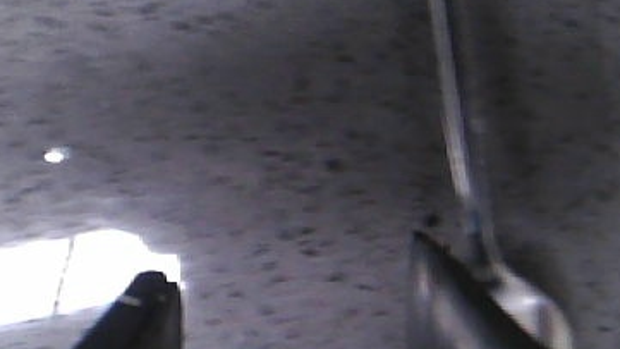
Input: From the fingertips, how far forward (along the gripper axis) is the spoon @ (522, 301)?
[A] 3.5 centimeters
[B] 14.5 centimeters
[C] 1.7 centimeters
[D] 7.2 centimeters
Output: [D]
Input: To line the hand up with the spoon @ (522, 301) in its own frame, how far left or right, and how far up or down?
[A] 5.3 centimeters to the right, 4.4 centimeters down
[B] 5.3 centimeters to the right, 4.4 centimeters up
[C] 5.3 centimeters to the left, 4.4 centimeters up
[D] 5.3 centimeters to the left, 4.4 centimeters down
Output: [A]
